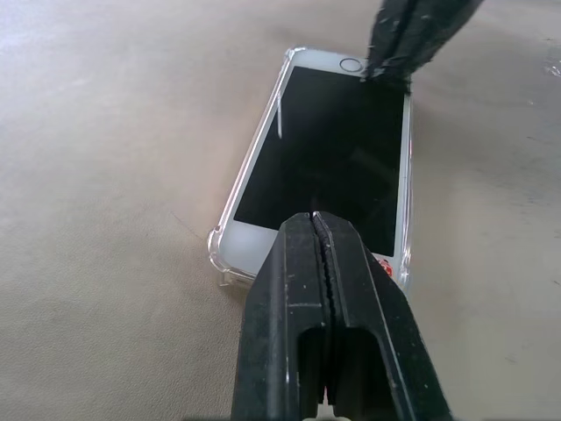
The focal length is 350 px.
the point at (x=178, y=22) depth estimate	17.8 cm
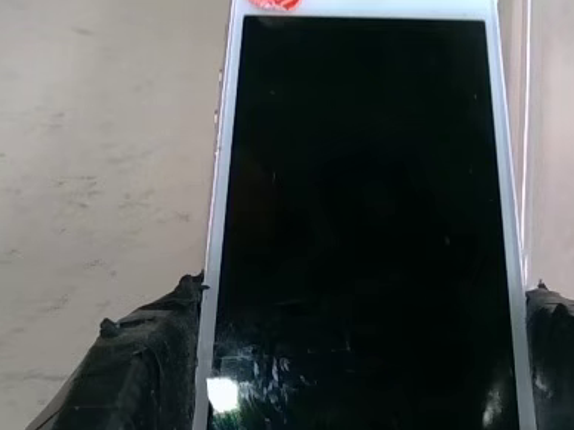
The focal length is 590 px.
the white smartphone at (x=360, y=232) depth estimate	10.2 cm
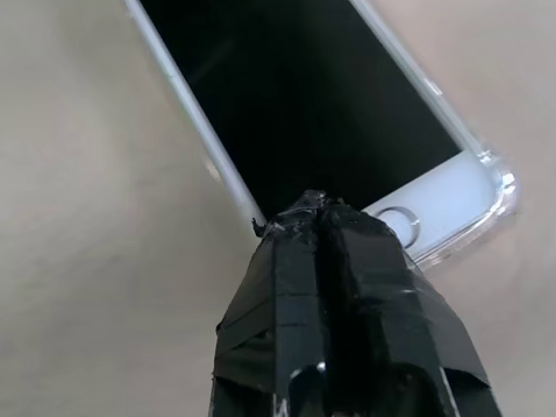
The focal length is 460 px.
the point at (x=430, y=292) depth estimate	6.7 cm
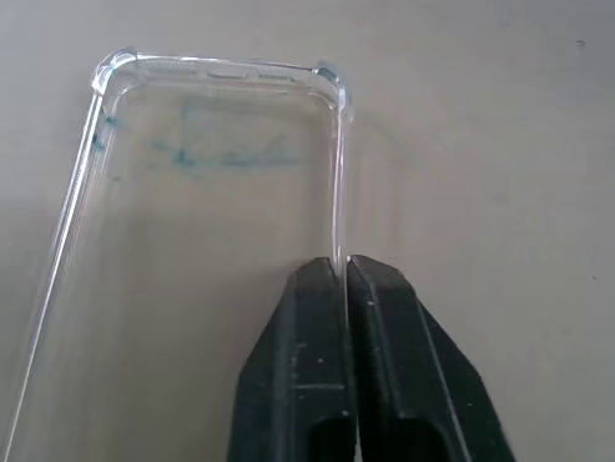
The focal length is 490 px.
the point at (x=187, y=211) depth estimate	10.8 cm
